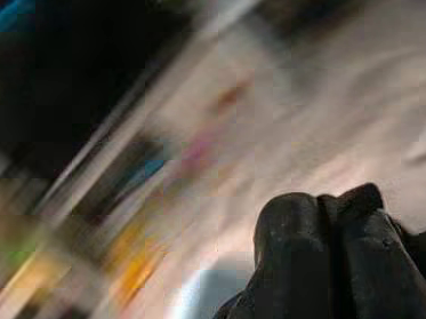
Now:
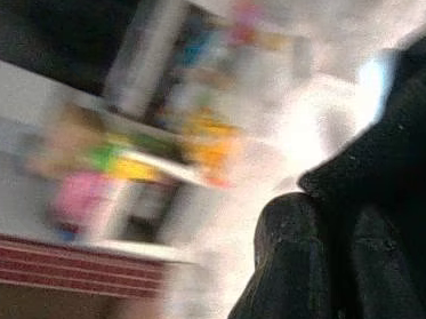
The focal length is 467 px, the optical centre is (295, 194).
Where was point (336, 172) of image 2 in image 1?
on the gripper
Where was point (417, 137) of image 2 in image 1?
moved
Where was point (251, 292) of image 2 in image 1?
on the gripper
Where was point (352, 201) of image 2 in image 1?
on the gripper
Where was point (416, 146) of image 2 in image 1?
moved
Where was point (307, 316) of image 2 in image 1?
on the gripper
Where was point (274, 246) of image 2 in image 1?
on the gripper
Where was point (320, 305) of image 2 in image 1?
on the gripper
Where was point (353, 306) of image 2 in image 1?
on the gripper
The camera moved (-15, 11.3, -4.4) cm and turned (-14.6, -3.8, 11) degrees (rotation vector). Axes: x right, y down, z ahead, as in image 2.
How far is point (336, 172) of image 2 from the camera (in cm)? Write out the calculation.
In image 1: it moves with the camera, so can't triangulate
Estimated depth ≈ 10.0 cm
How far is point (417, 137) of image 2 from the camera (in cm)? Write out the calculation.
In image 1: it moved, so can't triangulate
Estimated depth ≈ 10.1 cm
